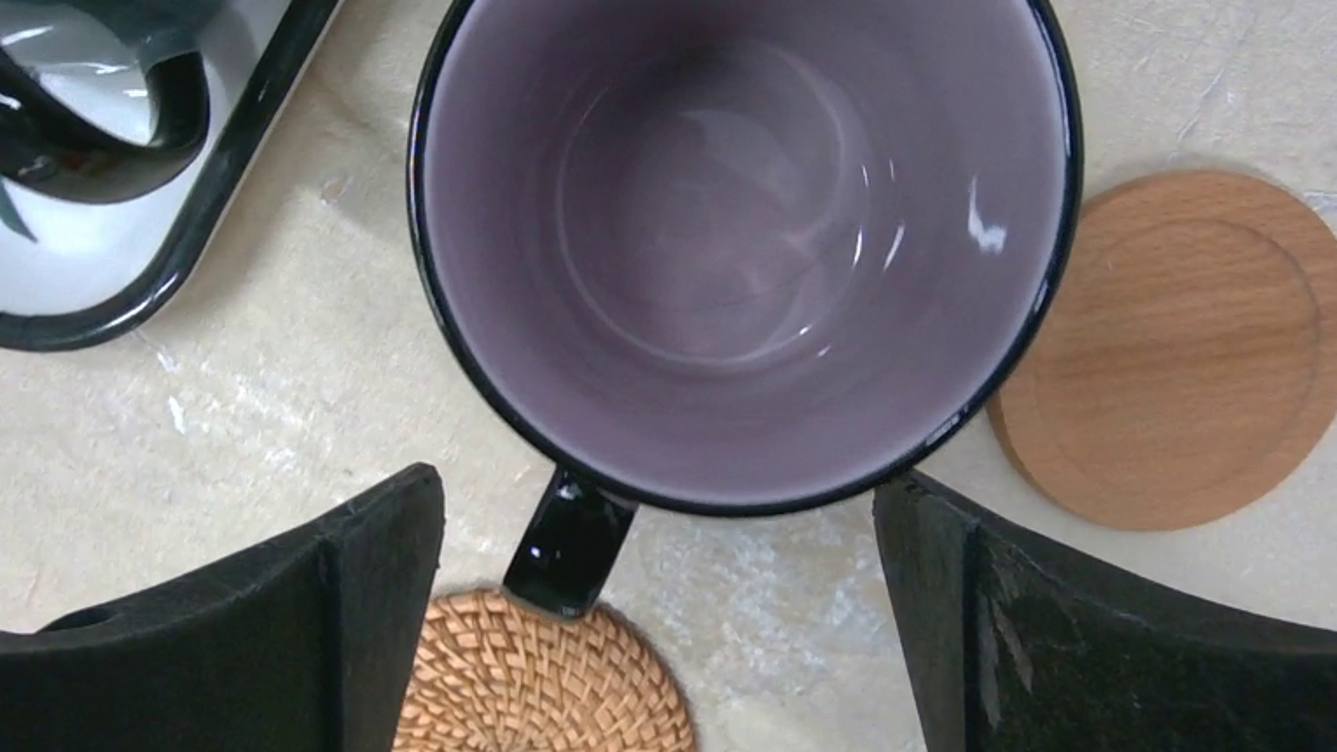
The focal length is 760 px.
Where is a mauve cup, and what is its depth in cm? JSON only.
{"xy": [747, 161], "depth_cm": 17.5}
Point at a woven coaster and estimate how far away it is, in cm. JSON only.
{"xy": [546, 724], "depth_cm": 21.0}
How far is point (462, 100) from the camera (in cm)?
10.3
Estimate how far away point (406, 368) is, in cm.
19.2
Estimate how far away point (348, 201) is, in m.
0.18
